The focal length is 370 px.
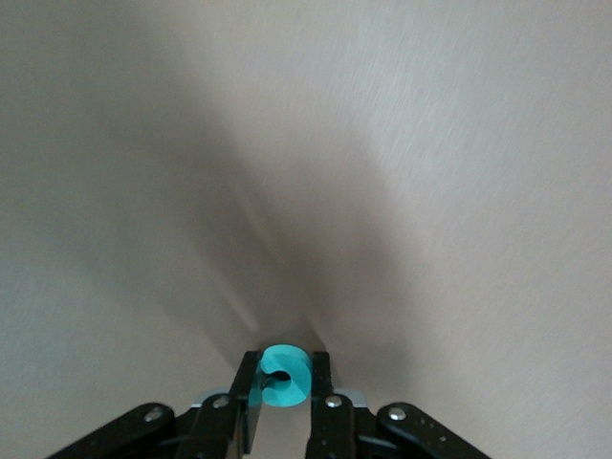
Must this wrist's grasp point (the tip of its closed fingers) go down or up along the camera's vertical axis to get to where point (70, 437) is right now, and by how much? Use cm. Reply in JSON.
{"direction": "down", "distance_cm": 3.5}

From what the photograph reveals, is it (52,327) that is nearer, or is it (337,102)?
(337,102)

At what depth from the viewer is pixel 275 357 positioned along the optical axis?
14.9cm

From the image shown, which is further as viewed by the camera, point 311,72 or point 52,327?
point 52,327

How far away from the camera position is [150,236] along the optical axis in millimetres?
154

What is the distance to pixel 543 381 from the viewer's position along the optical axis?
15.4cm

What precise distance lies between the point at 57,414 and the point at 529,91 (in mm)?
245

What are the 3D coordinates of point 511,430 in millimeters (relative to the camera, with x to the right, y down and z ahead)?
(88, 86, 159)

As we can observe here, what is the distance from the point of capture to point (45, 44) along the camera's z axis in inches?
5.61

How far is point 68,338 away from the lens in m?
0.17

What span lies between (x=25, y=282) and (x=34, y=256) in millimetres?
13

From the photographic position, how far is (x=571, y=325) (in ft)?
0.49

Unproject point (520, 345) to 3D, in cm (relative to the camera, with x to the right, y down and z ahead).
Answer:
(8.8, 4.6, 15.2)

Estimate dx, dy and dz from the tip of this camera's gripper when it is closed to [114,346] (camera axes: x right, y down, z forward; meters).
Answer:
(-0.077, -0.012, 0.001)

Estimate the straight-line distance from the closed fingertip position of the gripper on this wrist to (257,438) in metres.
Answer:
0.03

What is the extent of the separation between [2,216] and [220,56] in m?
0.12

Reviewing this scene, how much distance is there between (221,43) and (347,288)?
0.11m

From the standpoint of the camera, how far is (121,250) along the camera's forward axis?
0.16m

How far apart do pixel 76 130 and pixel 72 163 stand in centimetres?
1.3

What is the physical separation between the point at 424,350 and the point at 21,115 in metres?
0.19

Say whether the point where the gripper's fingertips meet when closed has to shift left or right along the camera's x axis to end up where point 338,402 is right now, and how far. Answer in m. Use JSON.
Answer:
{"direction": "right", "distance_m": 0.020}

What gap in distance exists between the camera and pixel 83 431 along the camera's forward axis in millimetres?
175

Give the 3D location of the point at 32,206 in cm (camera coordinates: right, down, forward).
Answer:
(-11.7, -1.2, 15.5)

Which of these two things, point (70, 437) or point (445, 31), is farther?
point (70, 437)

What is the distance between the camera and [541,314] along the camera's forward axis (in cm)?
14.9
